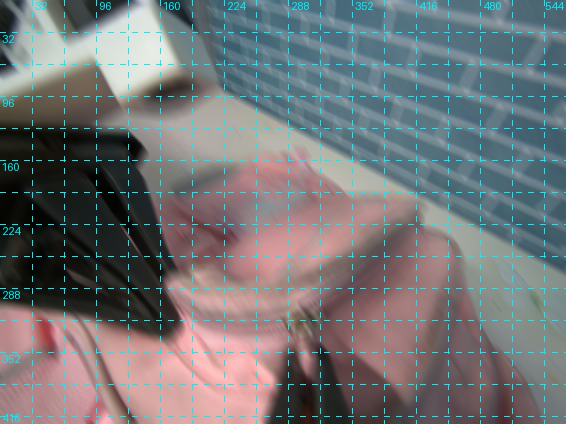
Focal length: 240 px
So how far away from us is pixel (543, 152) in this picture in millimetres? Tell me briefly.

Somewhere near 323 millimetres.

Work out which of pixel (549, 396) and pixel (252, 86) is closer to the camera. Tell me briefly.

Looks like pixel (549, 396).

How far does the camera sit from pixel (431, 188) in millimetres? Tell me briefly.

It's roughly 465 millimetres from the lens.

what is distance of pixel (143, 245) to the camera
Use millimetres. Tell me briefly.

About 117 millimetres.

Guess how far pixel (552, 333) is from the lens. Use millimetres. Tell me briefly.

It's roughly 285 millimetres from the lens.

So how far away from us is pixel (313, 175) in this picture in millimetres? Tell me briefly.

I'd estimate 405 millimetres.

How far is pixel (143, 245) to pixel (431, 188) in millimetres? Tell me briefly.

Close to 508 millimetres.

